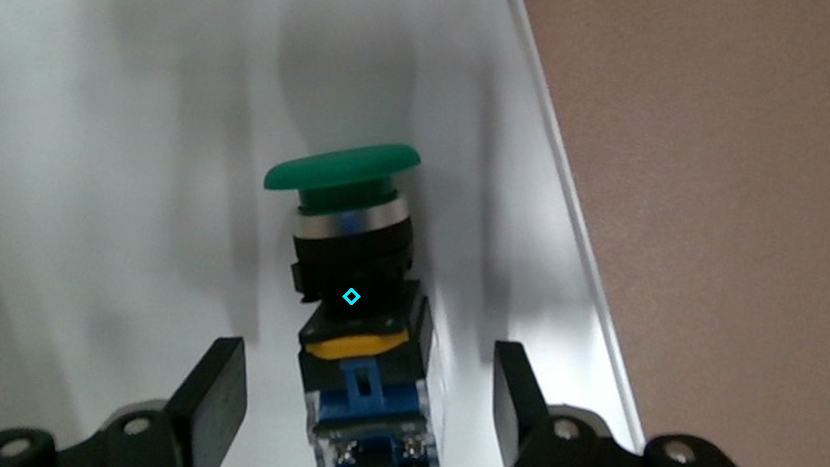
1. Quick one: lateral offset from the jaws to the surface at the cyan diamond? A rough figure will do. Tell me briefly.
About 4 millimeters left, I think.
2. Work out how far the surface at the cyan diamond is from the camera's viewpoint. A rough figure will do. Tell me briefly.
Approximately 141 millimeters.
